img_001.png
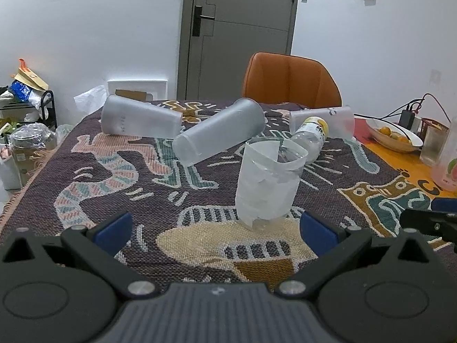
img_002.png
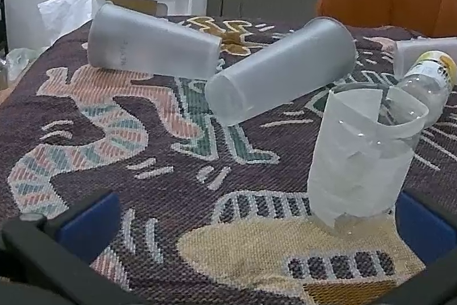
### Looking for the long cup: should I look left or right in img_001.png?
Left

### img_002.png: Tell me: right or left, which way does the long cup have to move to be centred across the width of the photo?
Left

